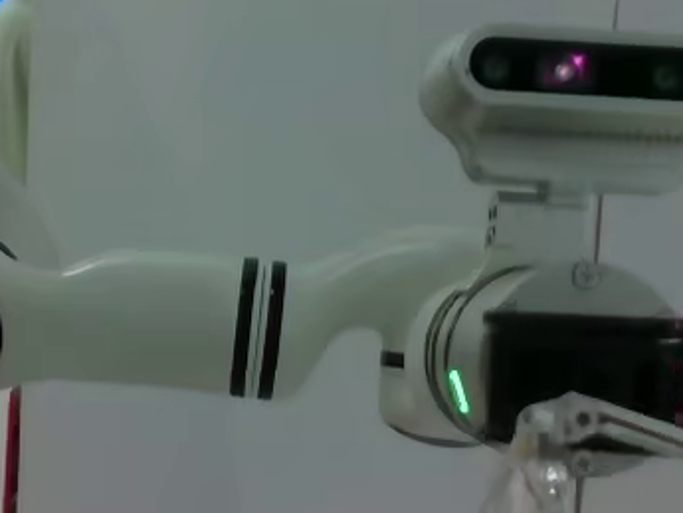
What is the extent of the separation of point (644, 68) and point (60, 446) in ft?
1.648

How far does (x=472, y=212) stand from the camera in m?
0.743

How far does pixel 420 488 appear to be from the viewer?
75.4 centimetres

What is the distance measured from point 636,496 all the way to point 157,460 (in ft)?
0.982

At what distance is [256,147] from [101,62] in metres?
0.113

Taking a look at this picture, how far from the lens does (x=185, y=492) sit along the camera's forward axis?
30.05 inches

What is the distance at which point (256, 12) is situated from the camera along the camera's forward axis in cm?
74.5

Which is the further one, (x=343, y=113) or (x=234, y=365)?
(x=343, y=113)

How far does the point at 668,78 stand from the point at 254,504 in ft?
1.491

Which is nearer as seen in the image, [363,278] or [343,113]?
[363,278]

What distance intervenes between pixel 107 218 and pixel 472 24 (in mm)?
259

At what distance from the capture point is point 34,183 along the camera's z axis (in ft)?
2.492

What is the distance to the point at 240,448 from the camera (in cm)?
75.9

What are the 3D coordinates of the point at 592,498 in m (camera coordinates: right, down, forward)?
(0.156, 0.150, 0.767)

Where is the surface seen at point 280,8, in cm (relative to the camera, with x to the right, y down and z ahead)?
(-3.8, -15.5, 74.4)

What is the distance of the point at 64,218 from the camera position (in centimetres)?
75.9

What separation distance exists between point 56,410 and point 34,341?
0.295 metres

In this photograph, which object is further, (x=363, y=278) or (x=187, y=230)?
(x=187, y=230)

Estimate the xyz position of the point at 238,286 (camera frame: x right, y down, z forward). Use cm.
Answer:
(-4.3, 1.3, 50.1)

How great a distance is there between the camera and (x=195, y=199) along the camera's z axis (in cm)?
75.4

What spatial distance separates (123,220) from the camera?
0.757 m
